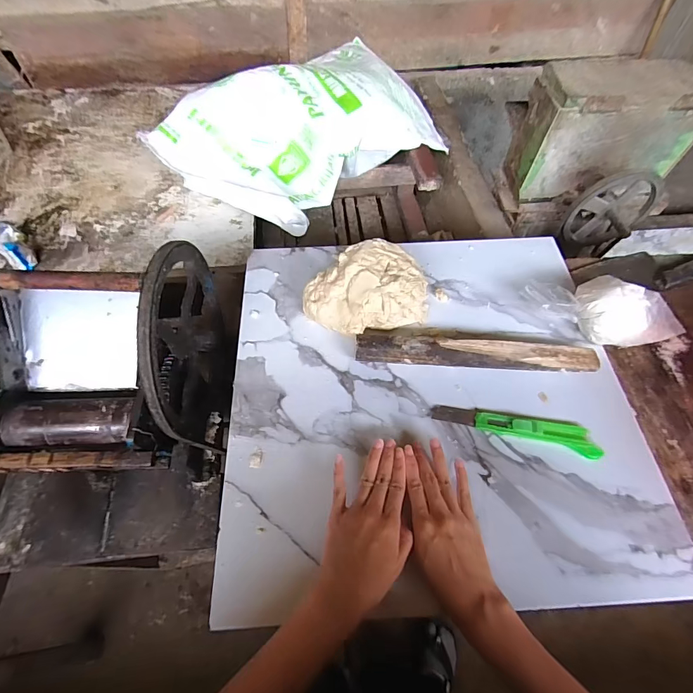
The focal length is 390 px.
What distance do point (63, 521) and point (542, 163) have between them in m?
1.138

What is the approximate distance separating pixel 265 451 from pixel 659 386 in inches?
20.17

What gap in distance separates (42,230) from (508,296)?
1.038 meters

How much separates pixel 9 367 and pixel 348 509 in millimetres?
443

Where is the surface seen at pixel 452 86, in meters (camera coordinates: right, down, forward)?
(0.377, -0.925, 1.378)

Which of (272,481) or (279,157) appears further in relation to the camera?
(279,157)

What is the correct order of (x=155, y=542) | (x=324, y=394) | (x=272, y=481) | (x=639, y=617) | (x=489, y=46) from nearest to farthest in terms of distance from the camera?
(x=272, y=481), (x=324, y=394), (x=155, y=542), (x=639, y=617), (x=489, y=46)

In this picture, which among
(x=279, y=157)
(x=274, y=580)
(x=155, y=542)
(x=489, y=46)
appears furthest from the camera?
(x=489, y=46)

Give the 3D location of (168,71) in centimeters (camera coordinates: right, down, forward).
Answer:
(-56.7, -87.8, 123.6)

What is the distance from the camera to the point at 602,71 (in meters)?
0.791

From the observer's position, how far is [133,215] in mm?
953

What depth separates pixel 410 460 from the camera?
42.3 cm

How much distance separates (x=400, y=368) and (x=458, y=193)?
0.738 metres

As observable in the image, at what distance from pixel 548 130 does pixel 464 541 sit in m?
0.814

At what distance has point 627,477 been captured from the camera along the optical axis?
43.8 centimetres

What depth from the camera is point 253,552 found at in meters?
0.404

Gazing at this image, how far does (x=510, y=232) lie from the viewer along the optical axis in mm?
959

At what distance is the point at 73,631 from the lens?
101.9cm

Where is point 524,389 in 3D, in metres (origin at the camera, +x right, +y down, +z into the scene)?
(0.227, 0.055, 0.495)

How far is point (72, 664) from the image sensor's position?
0.996 m

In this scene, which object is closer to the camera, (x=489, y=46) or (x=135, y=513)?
(x=135, y=513)

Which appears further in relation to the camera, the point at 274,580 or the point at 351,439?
the point at 351,439

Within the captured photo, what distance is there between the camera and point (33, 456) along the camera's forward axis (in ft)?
1.472
